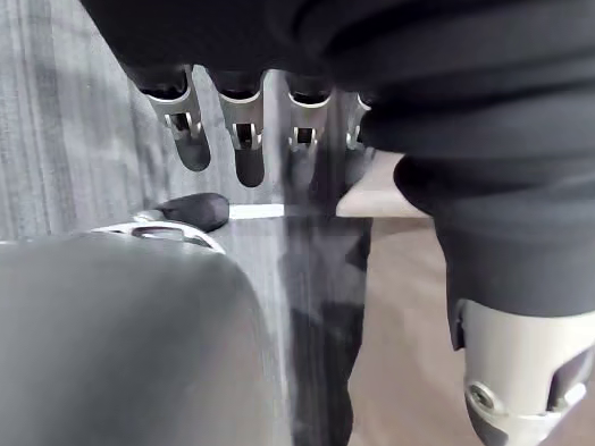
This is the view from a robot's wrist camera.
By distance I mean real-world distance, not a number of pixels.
Report the point-to-point distance between point 446,196 and point 342,242.
Answer: The 3D distance between point 446,196 and point 342,242 comes to 62.5 cm.
Compare the depth of point 518,316 and point 52,55. Which is farther?
Answer: As for point 518,316 and point 52,55, the farther away is point 52,55.
How far away does point 446,196 sit from the point where this was shot?
Answer: From where the picture was taken, point 446,196 is about 6.1 cm away.
Point 27,410 is it farther from camera than point 342,242?
Answer: No
